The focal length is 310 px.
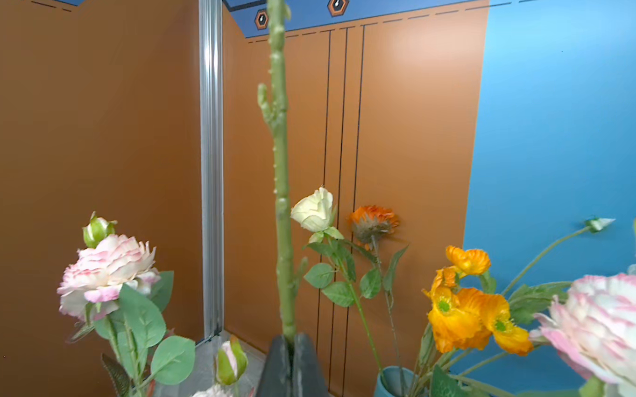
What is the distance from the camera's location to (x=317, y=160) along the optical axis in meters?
0.690

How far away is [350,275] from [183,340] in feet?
1.063

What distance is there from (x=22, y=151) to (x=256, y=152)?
452mm

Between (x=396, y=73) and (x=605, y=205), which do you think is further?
(x=396, y=73)

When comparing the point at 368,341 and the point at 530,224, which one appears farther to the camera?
the point at 368,341

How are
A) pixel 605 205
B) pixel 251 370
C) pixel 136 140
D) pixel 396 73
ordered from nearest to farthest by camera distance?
pixel 605 205 → pixel 396 73 → pixel 136 140 → pixel 251 370

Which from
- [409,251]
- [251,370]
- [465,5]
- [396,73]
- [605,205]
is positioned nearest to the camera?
[605,205]

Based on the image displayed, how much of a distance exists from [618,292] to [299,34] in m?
0.627

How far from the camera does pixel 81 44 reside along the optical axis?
0.537 meters

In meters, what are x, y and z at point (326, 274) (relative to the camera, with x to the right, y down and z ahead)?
(0.010, 0.108, 0.500)

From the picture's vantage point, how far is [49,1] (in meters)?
0.485

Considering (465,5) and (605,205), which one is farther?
(465,5)

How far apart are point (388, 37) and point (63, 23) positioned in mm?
591

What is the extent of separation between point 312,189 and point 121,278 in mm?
503

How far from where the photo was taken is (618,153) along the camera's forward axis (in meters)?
0.450

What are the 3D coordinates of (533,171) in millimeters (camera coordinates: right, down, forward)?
(321, -41, 500)

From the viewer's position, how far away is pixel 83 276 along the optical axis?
222 mm

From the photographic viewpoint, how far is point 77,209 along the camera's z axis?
59.0cm

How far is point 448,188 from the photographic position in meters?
0.566

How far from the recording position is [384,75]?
1.914 feet

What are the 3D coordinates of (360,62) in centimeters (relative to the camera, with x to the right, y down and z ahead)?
(8.0, -24.9, 60.1)

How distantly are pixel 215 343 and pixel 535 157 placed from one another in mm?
828

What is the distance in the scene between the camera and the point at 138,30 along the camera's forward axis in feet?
2.040
